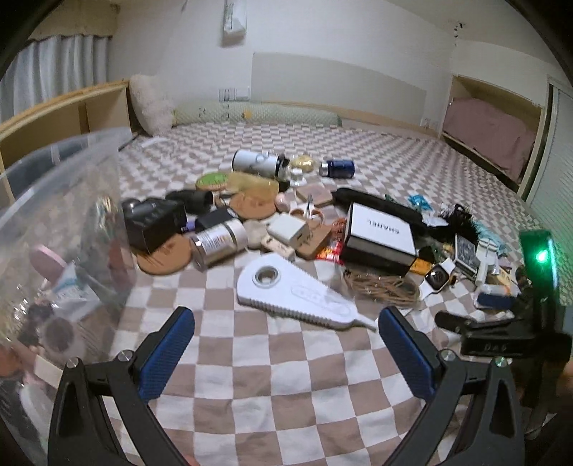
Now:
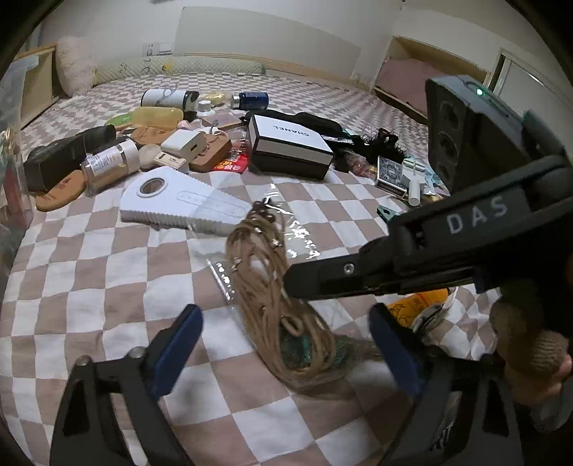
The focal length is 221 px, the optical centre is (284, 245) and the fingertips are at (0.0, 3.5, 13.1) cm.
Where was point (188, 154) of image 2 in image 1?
[295, 243]
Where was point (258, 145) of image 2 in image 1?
[349, 240]
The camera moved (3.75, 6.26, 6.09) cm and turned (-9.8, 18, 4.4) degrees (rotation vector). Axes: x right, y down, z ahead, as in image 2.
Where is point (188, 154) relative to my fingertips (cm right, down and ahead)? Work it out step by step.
Same point in image 1: (295, 243)
Lens distortion: too large to triangulate
Depth by eye ≈ 25.0 cm
Right of the camera ≈ -12.5 cm
Down from the camera ≈ -11.8 cm
Offset = (right, down, depth) − fingertips = (-12.5, -11.8, 25.0) − (0.0, 3.5, 13.1) = (-12.5, -15.3, 11.9) cm
Between the fingers? no
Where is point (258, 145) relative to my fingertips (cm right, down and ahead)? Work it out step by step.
Same point in image 1: (349, 240)
Lens distortion: too large to triangulate
Depth by eye ≈ 25.5 cm
Right of the camera ≈ -3.3 cm
Down from the camera ≈ -12.6 cm
Offset = (right, down, depth) − fingertips = (-3.3, -12.6, 25.5) − (0.0, 3.5, 13.1) = (-3.3, -16.1, 12.4) cm
Between the fingers? no
